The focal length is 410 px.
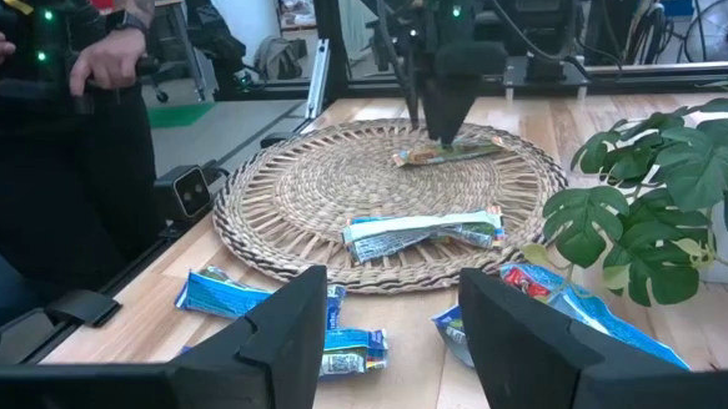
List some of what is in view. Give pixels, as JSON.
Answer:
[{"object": "person", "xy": [68, 122]}]

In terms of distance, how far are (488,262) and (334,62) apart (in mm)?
541

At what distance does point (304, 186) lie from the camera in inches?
18.38

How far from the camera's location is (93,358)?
0.934 feet

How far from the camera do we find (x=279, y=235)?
0.387m

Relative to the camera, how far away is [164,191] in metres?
0.409

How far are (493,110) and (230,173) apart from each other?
40.8 centimetres

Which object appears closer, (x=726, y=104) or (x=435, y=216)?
(x=726, y=104)

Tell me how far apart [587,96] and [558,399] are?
70.1cm

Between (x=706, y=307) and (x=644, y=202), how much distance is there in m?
0.085

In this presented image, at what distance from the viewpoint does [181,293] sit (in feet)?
1.067

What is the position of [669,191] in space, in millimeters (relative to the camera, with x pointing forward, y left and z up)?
(250, -188, 8)

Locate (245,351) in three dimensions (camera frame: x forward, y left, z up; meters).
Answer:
(0.061, 0.018, -0.022)

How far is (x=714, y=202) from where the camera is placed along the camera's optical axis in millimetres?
240

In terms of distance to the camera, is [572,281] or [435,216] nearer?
[572,281]

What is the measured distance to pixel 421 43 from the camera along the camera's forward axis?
1.391ft

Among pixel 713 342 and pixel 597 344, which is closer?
pixel 597 344

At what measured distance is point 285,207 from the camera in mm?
428
